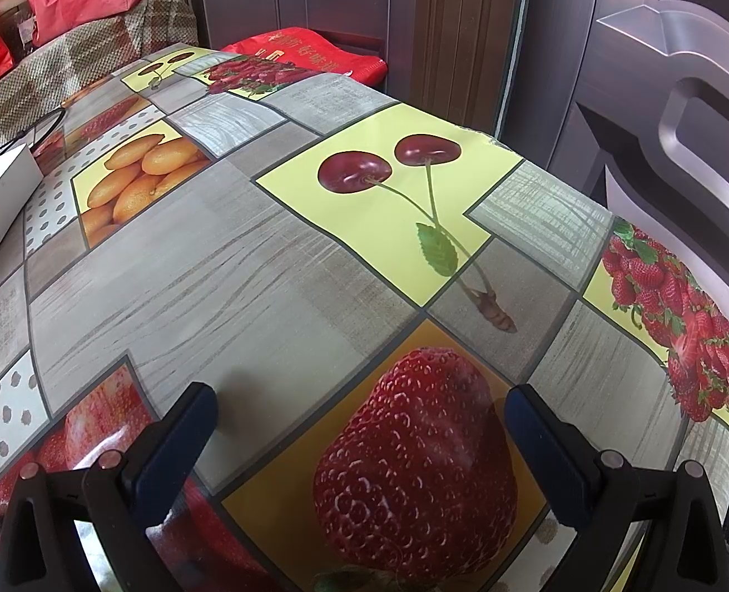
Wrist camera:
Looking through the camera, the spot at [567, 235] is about 14.7 centimeters away.
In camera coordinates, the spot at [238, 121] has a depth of 21.0 centimeters.
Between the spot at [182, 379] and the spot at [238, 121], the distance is 18.5 centimeters.
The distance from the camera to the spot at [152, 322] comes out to 12.6 centimeters.
